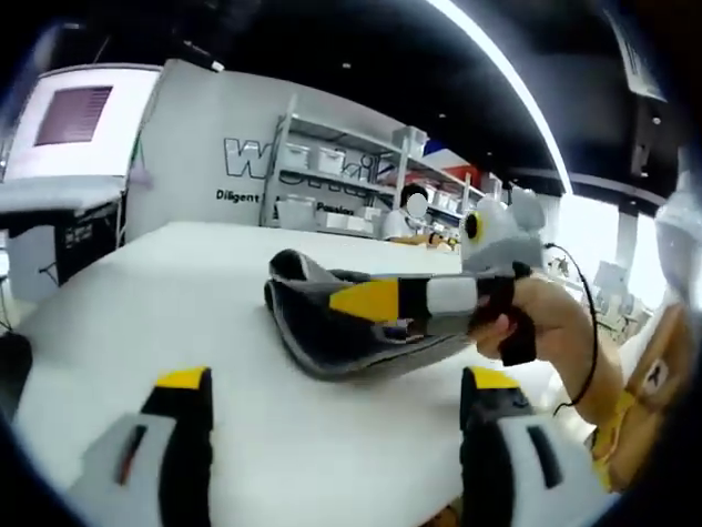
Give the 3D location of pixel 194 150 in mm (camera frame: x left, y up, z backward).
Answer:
(1742, 1268, -1943)

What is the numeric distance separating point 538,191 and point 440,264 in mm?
6375

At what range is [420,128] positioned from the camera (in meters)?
3.47

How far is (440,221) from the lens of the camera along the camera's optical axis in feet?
13.76

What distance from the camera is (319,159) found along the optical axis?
2.13 m

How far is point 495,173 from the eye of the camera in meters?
4.85

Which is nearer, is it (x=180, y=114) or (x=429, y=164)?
(x=180, y=114)

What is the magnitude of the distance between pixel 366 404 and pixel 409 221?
194.0 cm

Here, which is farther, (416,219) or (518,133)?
(518,133)

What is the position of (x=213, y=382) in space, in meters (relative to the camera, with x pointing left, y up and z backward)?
(0.101, -0.088, -0.134)

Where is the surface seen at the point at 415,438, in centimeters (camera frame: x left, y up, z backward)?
(-4.3, -11.6, -11.8)

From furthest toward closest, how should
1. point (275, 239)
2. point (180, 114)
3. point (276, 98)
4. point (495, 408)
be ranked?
point (276, 98), point (180, 114), point (275, 239), point (495, 408)

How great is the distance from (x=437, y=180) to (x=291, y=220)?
10.154 feet

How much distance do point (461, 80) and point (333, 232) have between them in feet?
8.57

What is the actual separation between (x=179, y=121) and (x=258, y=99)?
1.01 meters

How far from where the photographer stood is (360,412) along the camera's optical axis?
14.1 centimetres

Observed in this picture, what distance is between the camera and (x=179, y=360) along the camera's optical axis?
14.1 centimetres

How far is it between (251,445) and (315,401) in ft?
0.20

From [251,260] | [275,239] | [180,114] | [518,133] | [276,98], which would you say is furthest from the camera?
[518,133]

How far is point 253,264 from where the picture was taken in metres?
0.46

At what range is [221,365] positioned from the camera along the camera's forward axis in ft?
0.51

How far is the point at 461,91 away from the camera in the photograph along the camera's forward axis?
7.367 ft
